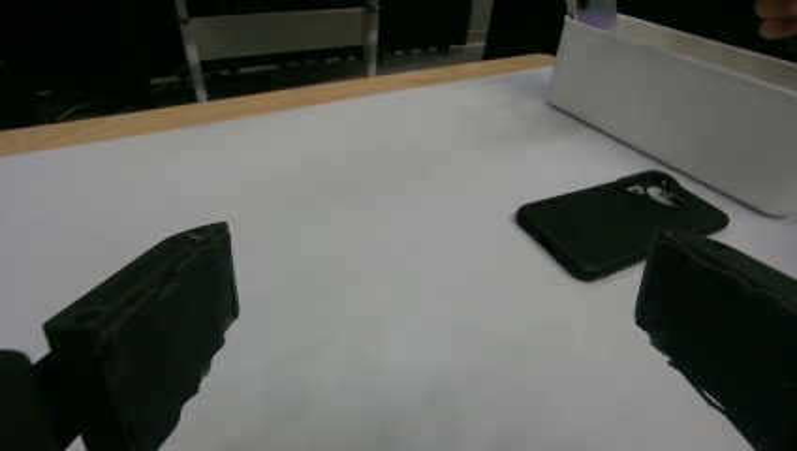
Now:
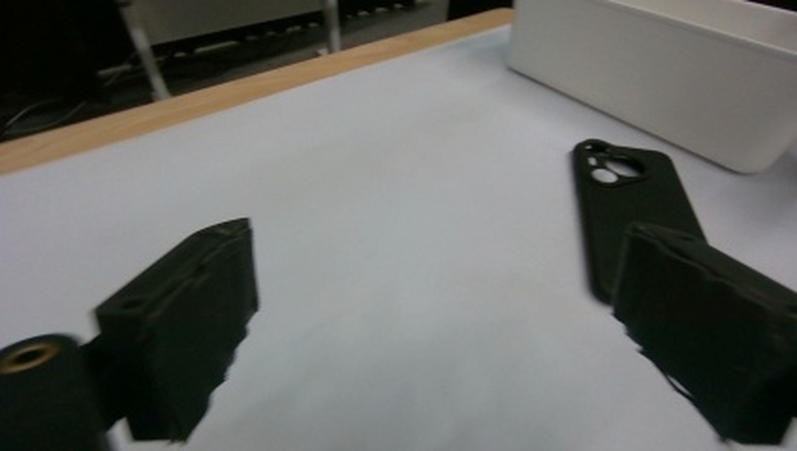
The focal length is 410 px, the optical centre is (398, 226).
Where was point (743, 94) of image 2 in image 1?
[777, 140]
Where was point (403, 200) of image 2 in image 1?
[445, 205]
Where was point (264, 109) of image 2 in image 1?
[318, 115]
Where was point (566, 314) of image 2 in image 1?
[599, 321]
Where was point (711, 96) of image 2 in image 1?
[745, 140]
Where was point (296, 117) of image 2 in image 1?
[347, 124]
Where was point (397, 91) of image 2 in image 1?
[442, 112]
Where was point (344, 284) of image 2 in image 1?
[389, 271]
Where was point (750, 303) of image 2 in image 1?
on the gripper
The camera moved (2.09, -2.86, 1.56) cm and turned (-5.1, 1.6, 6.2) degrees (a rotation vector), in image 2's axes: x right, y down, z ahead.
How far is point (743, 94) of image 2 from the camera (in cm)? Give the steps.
In image 1: (777, 140)
Lens distortion: small
With the camera's turn undone = (777, 140) rotated by (5.1, -1.6, -6.2) degrees = (753, 63)
Shift in y = 63 - 94 = -31 px
Pixels from centre = 63 - 226 = -163 px
Depth = (focal length * move down - pixels from centre * move ahead) / shift = (410 * (-2.86) - (-163) * 1.56) / (-31) = (-1172.6 - (-254.28)) / (-31) = -918.32 / (-31) = 29.6 cm
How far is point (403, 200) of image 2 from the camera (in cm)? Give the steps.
In image 1: (445, 205)
Lens distortion: small
With the camera's turn undone = (445, 205) rotated by (5.1, -1.6, -6.2) degrees = (429, 164)
Shift in y = 164 - 200 = -36 px
Pixels from centre = 164 - 226 = -62 px
Depth = (focal length * move down - pixels from centre * move ahead) / shift = (410 * (-2.86) - (-62) * 1.56) / (-36) = (-1172.6 - (-96.72)) / (-36) = -1075.88 / (-36) = 29.9 cm
